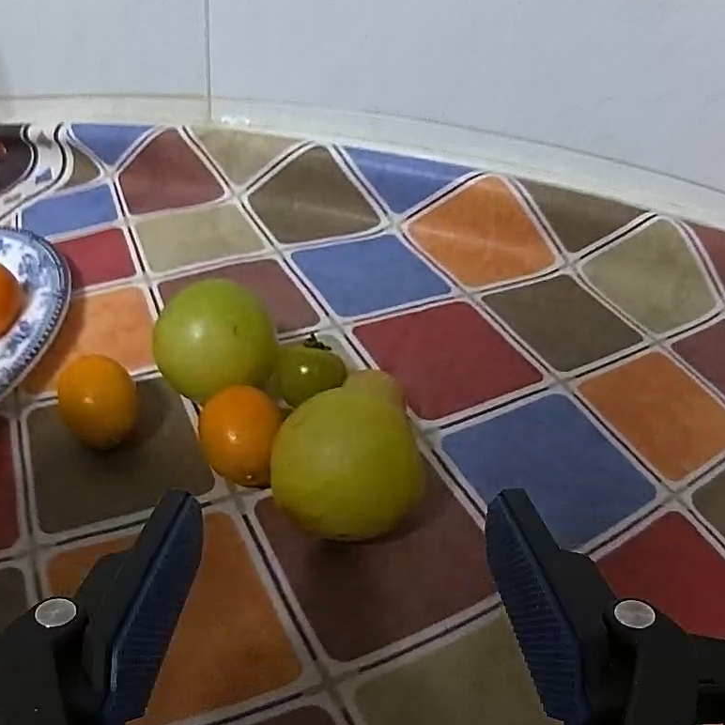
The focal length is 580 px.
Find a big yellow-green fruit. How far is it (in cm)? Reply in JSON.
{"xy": [347, 470], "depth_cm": 16.5}
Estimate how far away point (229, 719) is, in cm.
13.6
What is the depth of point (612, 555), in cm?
18.3
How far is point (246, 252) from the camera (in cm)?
32.8
